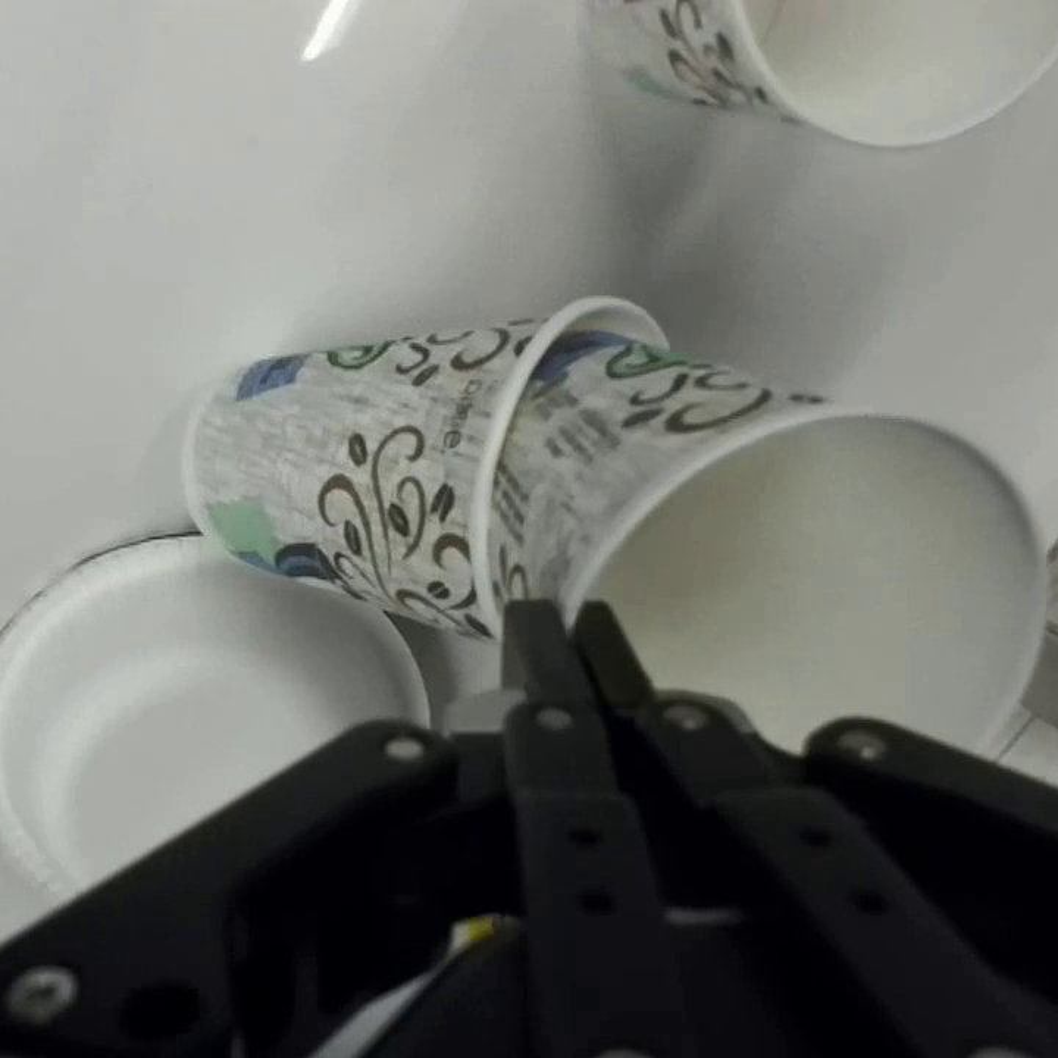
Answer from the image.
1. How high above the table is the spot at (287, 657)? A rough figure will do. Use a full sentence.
Relative to the table, the height of the spot at (287, 657) is 0.04m.
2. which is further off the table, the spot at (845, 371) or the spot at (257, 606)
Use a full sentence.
The one that's higher is the spot at (257, 606).
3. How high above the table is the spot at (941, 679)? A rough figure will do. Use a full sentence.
The spot at (941, 679) is 0.17m above the table.
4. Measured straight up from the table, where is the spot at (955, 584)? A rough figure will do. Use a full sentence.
The spot at (955, 584) is 0.17m above the table.
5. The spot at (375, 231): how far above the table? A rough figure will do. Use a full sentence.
Relative to the table, the height of the spot at (375, 231) is 0.00m.
